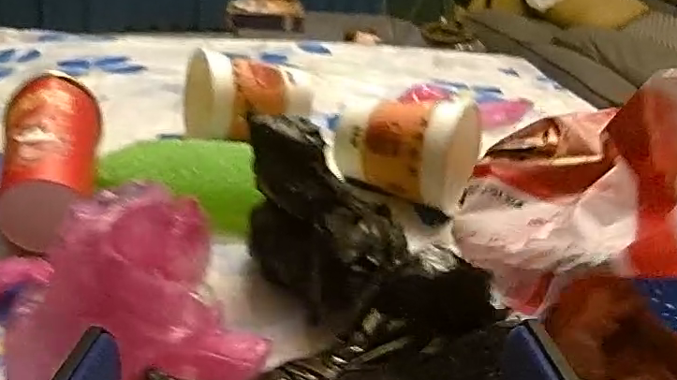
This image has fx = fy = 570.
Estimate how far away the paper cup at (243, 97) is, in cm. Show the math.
Physical size ≈ 9.2 cm
Opposite edges: (185, 91), (311, 104)
Apparent size = √((311 - 185)² + (104 - 91)²) = 127 px
Depth = focal length · physical size / apparent size = 570 · 9.2 / 127 = 41.3 cm
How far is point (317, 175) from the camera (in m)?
0.250
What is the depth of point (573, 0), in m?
2.433
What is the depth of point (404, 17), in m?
1.464
